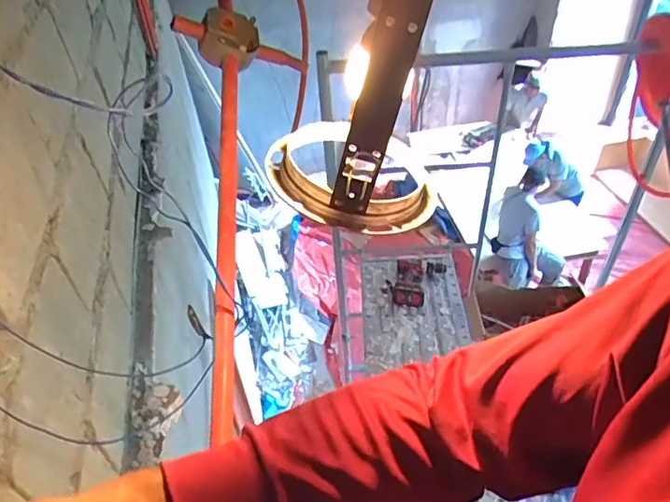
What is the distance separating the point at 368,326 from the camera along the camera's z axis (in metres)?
2.03

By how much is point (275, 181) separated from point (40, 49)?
39.69 inches

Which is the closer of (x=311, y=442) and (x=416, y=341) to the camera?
(x=311, y=442)

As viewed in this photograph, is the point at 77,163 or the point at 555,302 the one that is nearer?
the point at 77,163

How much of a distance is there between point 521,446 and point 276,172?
0.873ft

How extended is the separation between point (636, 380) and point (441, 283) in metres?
1.95

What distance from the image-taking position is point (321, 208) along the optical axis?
15.60 inches

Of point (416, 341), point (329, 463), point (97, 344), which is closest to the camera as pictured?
point (329, 463)

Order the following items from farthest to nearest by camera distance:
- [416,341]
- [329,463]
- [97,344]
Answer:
1. [416,341]
2. [97,344]
3. [329,463]

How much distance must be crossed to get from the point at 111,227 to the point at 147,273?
23.1 cm

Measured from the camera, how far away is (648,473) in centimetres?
24.6

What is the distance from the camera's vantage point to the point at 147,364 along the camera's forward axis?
4.167 ft

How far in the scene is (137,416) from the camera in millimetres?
1154

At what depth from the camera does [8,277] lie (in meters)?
0.76

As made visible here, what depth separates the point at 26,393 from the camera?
2.432ft

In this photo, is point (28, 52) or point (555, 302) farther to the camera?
point (555, 302)

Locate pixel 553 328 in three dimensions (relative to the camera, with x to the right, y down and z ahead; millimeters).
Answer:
(137, 49, 333)

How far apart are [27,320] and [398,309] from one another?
1499 mm

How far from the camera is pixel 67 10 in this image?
1.44 meters

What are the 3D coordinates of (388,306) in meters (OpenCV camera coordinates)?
(0.212, 0.221, 2.108)

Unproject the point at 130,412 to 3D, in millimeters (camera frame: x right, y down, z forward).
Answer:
(-443, 351, 1148)

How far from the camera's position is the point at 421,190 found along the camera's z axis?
1.394 ft

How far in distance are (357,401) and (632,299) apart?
0.648 ft
